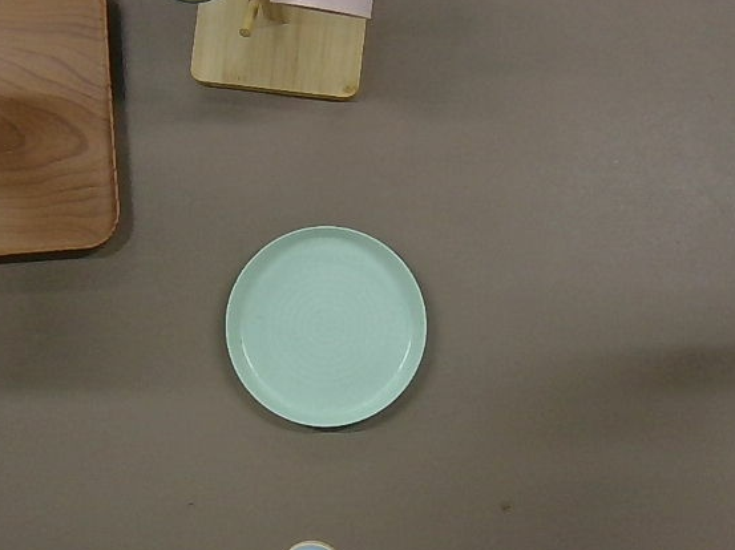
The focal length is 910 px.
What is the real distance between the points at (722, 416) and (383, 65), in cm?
45.9
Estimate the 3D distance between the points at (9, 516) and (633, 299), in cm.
61.1
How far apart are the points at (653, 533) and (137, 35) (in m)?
0.677
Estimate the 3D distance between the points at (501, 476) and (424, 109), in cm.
35.4
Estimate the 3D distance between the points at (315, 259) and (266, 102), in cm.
16.0
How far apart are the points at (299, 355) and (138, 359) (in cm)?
15.0
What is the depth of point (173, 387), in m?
0.844
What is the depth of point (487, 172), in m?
0.869
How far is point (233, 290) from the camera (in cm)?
84.8
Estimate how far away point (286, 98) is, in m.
0.873
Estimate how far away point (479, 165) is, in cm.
86.9
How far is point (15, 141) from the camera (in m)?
0.855
